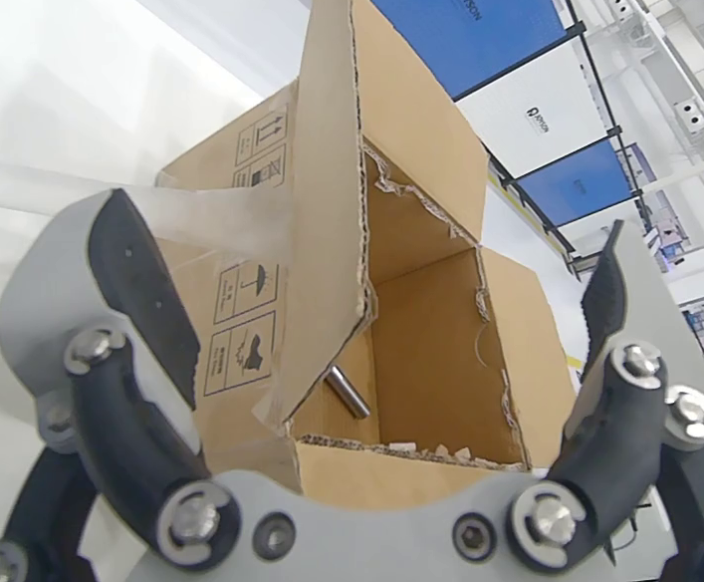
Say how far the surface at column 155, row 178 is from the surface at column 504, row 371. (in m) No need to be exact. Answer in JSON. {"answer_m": 0.4}
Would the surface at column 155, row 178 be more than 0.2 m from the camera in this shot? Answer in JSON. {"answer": true}
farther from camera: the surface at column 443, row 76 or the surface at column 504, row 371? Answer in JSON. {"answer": "surface at column 443, row 76"}
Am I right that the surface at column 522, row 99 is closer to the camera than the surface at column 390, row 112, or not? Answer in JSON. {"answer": false}
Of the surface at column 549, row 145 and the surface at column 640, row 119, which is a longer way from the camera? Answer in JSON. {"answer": "surface at column 640, row 119"}
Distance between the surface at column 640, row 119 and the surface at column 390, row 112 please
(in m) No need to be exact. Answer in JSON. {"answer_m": 7.4}
